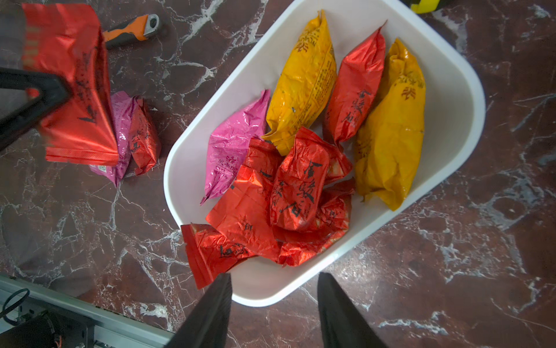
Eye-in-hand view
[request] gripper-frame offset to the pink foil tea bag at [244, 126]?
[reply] Left: 1.1 inches, up: 1.6 inches, forward: 4.6 inches.
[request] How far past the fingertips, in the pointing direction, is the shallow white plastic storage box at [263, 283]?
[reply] 2.2 inches.
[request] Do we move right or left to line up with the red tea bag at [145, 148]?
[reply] Left.
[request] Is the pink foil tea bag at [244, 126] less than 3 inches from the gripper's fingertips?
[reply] Nope.
